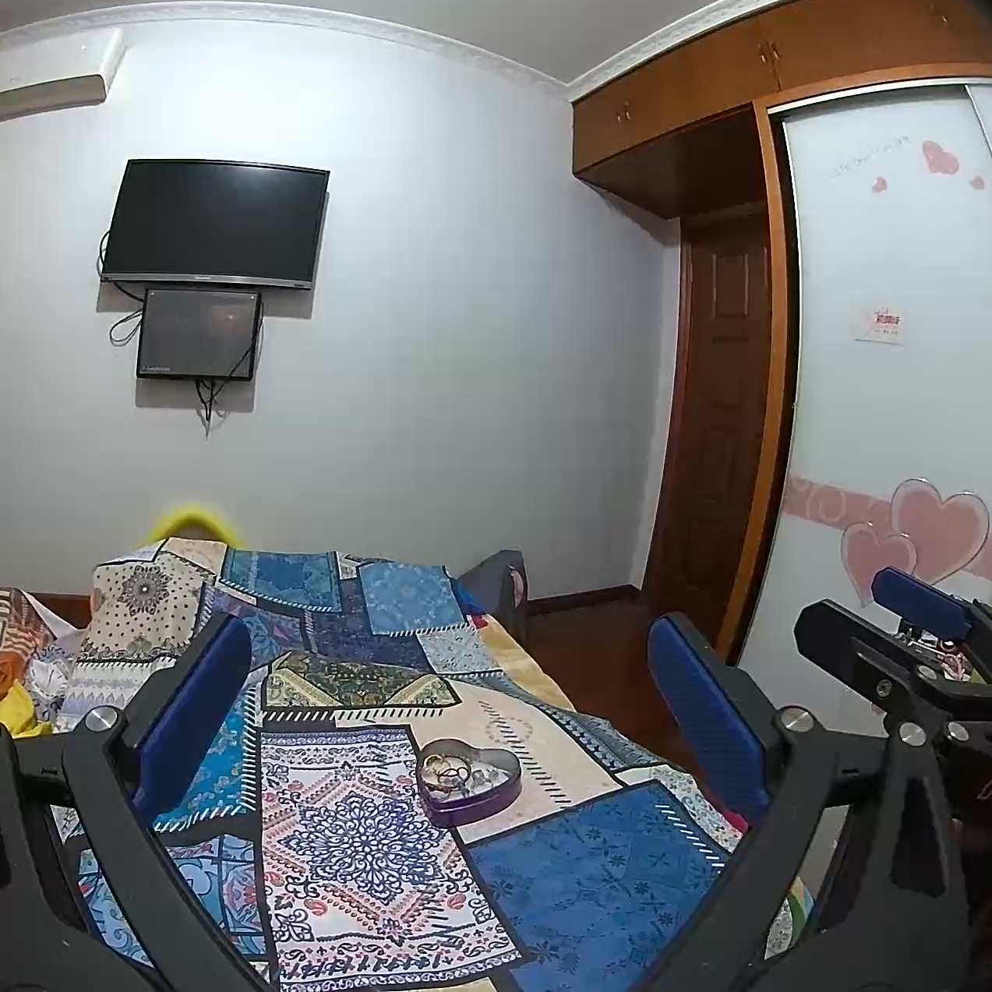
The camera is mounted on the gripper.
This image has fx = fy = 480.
Question: A case fits the patchwork blue cloth seen at (403, 596) snugly. Would there be room to spare if the TV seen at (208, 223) were put in it instead?
Answer: no

Question: If this image were projected onto a see-through screen, is the TV on the right or left for viewers on the projector's side?
Answer: left

Question: When packing a bag, which of the patchwork blue cloth seen at (403, 596) or the TV is the bulkier item to fit in?
Answer: the TV

Question: To set a cup down as far from the TV as possible, which side of the image should it go on, left or right?
Answer: right

